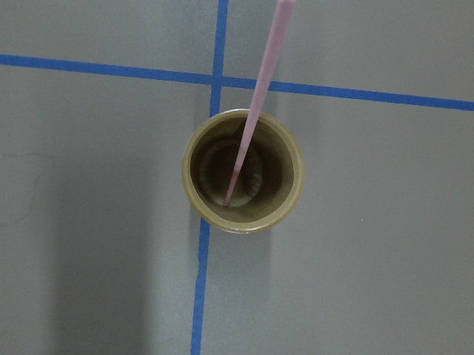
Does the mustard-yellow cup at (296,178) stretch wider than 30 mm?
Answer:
Yes
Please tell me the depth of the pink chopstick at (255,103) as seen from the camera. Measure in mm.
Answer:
206 mm
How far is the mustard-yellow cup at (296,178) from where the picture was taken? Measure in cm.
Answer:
23.0 cm
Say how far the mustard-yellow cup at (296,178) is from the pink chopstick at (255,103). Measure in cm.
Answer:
5.9 cm
